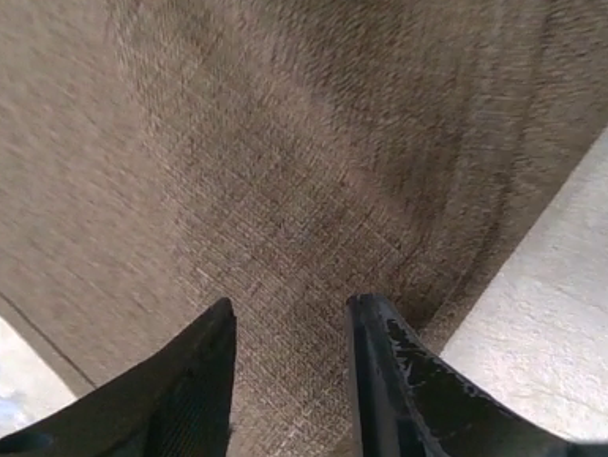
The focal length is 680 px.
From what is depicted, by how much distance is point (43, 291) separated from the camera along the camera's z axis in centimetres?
23.4

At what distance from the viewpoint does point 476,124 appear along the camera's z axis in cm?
14.4

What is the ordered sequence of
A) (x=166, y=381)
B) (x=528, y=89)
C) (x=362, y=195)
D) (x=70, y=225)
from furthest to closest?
(x=70, y=225) → (x=362, y=195) → (x=528, y=89) → (x=166, y=381)

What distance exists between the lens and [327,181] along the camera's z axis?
0.163 metres

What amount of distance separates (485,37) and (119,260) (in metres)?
0.130

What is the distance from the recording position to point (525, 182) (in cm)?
14.7

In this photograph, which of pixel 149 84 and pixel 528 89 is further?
pixel 149 84

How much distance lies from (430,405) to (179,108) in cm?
10.8

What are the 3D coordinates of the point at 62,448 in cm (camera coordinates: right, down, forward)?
(-2.5, 2.3, 7.2)

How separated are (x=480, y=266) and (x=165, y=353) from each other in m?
0.081

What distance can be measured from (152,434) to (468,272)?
100 mm

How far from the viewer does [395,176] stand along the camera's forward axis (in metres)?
0.155

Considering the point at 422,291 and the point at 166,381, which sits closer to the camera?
the point at 166,381

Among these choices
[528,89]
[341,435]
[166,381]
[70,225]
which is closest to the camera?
[166,381]

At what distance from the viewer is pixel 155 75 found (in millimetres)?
168

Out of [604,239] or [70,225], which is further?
[70,225]

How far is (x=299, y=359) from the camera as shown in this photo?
0.591ft

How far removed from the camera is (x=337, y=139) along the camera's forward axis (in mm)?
156

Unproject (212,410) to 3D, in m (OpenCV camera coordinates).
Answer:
(-0.014, 0.028, 0.108)

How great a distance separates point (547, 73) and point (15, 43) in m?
0.144

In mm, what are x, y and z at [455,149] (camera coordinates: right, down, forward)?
(34, -17, 148)

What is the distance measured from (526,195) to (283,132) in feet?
0.191

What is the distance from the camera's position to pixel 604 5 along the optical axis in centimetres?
12.4
